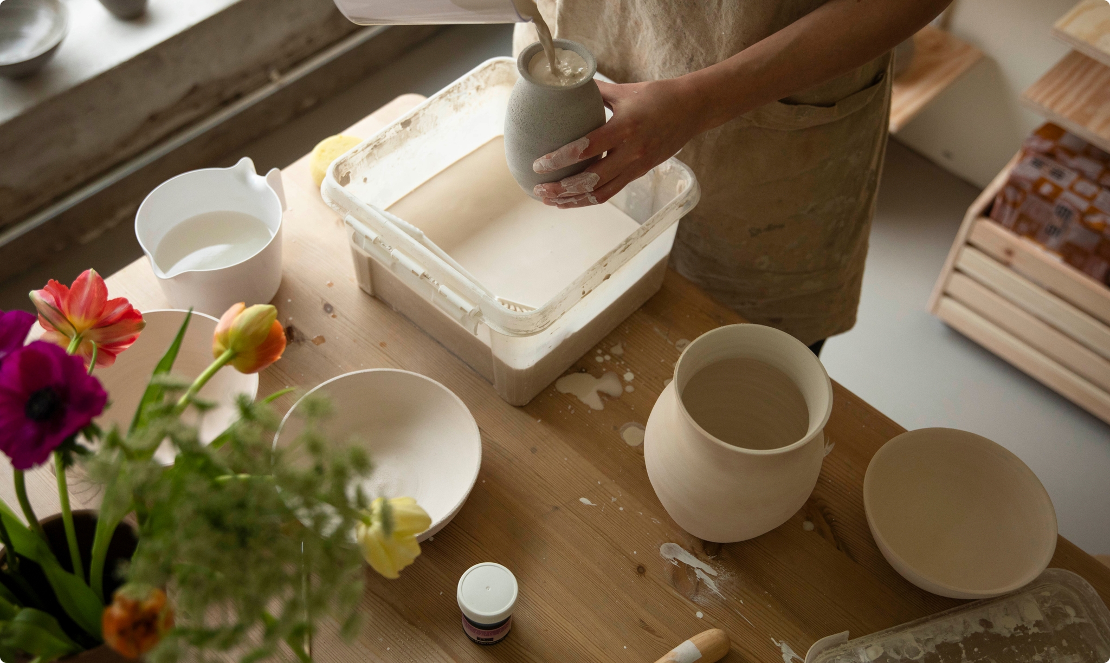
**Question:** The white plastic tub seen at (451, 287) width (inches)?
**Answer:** 12.7 in

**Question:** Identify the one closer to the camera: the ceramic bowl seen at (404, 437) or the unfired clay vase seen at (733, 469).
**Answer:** The unfired clay vase

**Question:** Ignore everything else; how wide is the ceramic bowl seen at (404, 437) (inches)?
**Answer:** 7.5 in

